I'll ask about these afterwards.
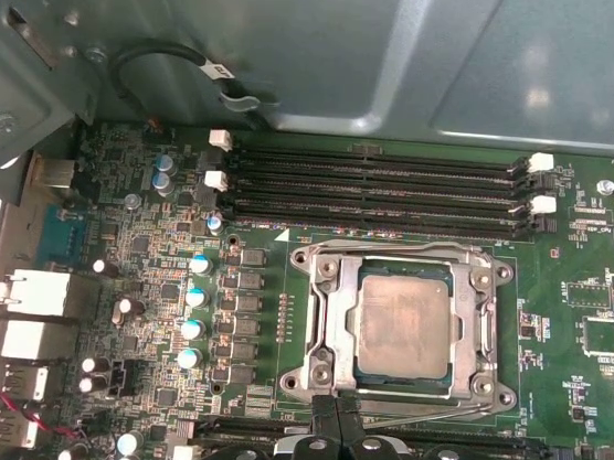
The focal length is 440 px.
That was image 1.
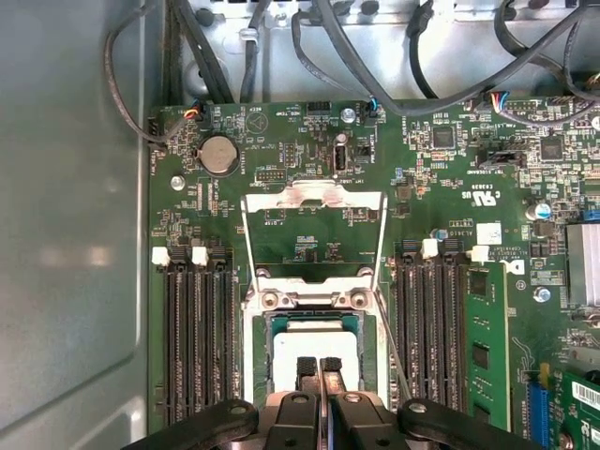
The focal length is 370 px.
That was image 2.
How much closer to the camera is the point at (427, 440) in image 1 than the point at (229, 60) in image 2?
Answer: 50mm.
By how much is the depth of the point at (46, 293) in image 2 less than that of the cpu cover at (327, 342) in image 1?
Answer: 58mm.
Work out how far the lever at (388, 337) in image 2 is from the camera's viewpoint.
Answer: 195mm.
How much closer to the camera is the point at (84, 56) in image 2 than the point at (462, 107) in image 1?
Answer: 37mm.
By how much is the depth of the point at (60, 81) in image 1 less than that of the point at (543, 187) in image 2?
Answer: 42mm.
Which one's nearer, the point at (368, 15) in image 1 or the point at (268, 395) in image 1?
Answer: The point at (368, 15) in image 1.
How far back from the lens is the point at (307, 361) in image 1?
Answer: 186mm.
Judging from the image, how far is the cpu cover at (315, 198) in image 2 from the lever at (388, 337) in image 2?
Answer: 82mm.
